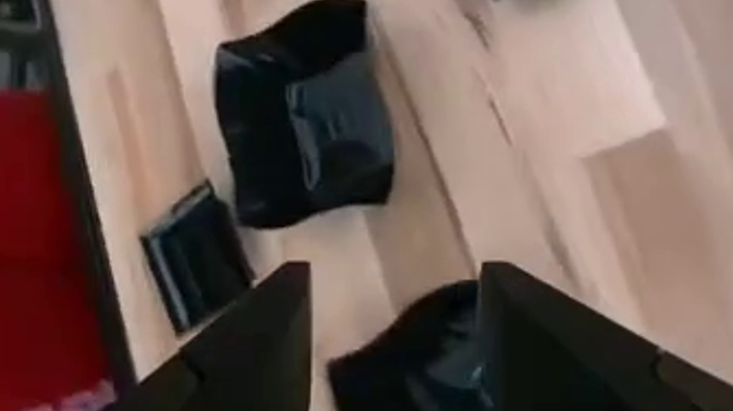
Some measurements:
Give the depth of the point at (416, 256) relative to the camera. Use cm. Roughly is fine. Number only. 31
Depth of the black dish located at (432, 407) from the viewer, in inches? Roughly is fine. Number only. 12
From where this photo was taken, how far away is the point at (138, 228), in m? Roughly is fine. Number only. 0.41
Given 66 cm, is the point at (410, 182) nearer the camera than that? yes
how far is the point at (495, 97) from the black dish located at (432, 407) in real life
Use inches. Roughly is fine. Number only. 5
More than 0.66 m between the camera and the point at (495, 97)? no
